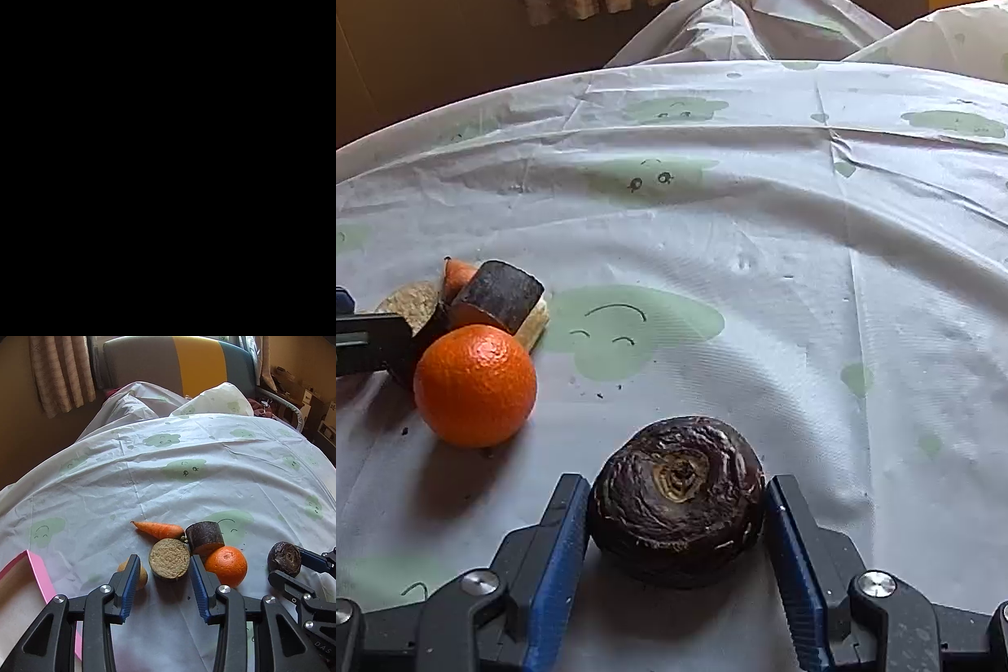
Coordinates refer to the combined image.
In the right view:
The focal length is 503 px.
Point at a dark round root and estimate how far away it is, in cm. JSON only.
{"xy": [678, 505], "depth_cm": 10.9}
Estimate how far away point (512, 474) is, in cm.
14.6
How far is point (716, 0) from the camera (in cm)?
53.6
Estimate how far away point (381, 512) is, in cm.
14.1
